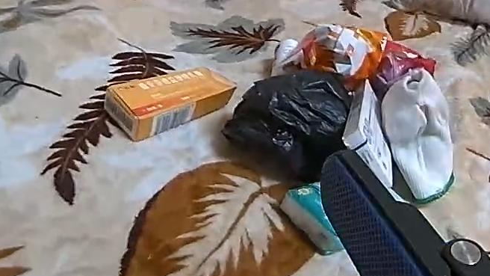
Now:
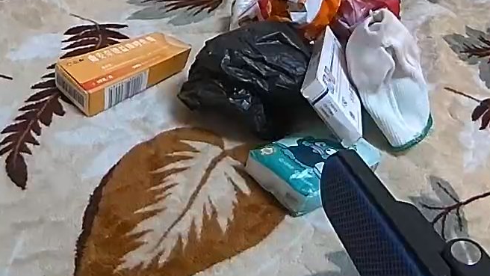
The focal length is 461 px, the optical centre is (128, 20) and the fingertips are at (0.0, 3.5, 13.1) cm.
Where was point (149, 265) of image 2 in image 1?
out of view
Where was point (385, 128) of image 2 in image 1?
[410, 181]
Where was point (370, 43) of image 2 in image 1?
[406, 100]
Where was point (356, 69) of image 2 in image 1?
[390, 123]
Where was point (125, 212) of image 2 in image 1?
[167, 235]
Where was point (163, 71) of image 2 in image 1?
[208, 105]
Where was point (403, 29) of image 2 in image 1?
[438, 90]
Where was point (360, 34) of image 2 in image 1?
[397, 91]
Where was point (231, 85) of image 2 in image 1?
[275, 126]
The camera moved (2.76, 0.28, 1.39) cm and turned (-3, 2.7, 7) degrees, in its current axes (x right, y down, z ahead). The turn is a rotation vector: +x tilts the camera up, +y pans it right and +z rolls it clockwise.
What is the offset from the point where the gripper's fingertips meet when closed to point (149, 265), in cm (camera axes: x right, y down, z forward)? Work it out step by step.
In image 1: out of view, so can't triangulate
Depth ≈ 21.2 cm
Right of the camera ≈ 1.1 cm
Down from the camera ≈ 12.6 cm
Offset = (right, down, depth) − fingertips = (1.1, 12.6, 21.2) − (0.0, 3.5, 13.1) = (1.1, 9.1, 8.1) cm
Between the fingers? no
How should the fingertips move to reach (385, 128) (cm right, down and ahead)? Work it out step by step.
In image 1: (410, 181)
Lens distortion: too large to triangulate
Depth ≈ 28.1 cm
Right of the camera ≈ 18.0 cm
Down from the camera ≈ 7.6 cm
Offset = (right, down, depth) − fingertips = (18.0, 7.6, 28.1) − (0.0, 3.5, 13.1) = (18.0, 4.1, 15.0) cm
Between the fingers? no
